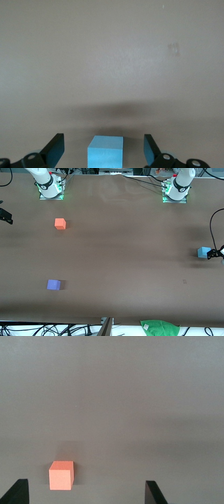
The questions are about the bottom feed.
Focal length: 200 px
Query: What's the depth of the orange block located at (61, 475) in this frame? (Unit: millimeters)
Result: 555 mm
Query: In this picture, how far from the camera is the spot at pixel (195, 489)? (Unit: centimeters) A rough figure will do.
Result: 65 cm
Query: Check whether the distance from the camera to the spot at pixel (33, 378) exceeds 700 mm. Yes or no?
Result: no
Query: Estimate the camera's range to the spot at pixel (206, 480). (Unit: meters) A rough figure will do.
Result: 0.65 m
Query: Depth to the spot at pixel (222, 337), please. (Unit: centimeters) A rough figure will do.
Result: 54 cm
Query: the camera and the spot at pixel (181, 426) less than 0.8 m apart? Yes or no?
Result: yes
